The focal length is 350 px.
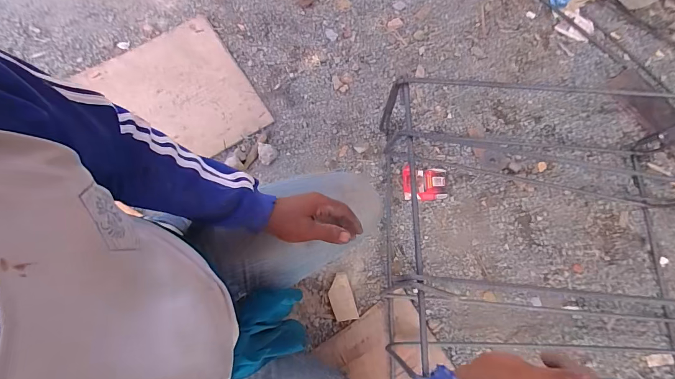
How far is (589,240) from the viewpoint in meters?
0.884

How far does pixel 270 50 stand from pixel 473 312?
87.4cm

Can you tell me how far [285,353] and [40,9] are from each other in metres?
1.160

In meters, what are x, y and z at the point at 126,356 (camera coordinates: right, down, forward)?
(-0.143, 0.113, 0.240)

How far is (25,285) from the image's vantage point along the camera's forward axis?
18.8cm

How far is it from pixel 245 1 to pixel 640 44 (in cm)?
116.1

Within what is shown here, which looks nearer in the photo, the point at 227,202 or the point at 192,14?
the point at 227,202

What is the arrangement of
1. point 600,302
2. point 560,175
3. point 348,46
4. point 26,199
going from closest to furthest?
1. point 26,199
2. point 600,302
3. point 560,175
4. point 348,46

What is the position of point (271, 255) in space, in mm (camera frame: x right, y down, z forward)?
(-103, 104, 557)

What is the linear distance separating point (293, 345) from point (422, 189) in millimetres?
492

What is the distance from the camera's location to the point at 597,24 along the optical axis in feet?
3.460

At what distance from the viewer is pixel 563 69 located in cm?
101.6

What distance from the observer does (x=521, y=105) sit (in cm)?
98.4

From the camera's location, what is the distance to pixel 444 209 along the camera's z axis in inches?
35.48

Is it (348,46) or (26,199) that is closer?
(26,199)

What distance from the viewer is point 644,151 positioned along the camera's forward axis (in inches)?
36.23

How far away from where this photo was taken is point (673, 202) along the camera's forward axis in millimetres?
851

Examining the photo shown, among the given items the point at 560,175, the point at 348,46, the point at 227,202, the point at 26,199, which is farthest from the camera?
the point at 348,46

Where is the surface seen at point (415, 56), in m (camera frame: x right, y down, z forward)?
(0.224, -0.383, 1.019)

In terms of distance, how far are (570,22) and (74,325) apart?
4.388 ft

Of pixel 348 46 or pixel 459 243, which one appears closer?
pixel 459 243

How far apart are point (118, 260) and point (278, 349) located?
1.277 feet

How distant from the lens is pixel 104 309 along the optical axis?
23.4 centimetres
